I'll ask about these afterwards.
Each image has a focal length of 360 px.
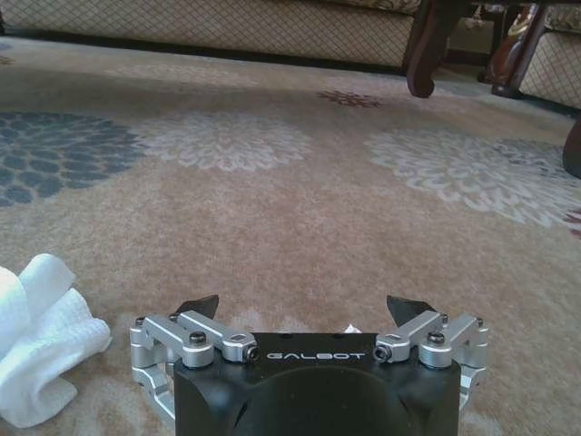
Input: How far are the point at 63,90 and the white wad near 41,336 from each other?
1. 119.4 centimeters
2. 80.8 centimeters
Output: 2
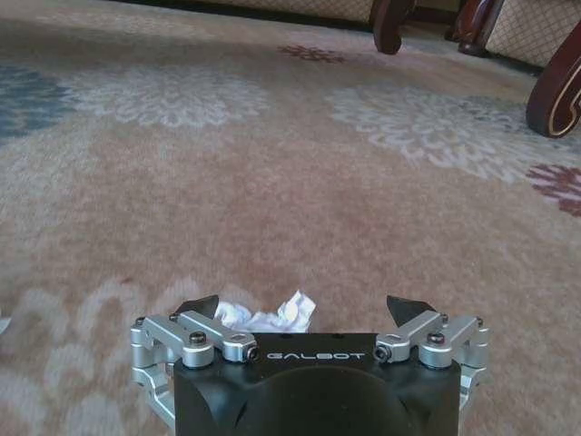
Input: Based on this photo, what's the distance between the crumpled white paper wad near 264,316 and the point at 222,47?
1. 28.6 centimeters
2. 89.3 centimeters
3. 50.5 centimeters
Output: 2
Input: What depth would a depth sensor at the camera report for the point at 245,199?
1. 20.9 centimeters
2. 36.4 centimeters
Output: 2
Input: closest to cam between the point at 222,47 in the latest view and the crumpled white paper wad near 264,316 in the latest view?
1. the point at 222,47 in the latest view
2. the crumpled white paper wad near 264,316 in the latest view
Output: 2
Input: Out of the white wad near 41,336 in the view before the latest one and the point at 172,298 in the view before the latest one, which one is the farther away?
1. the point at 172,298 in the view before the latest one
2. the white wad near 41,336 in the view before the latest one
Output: 1
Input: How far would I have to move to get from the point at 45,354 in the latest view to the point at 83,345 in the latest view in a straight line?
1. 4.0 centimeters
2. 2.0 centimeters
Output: 2
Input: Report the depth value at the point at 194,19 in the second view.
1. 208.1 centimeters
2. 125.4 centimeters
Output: 2
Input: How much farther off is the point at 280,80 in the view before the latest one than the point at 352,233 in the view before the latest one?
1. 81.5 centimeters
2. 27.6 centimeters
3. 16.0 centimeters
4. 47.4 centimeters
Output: 1
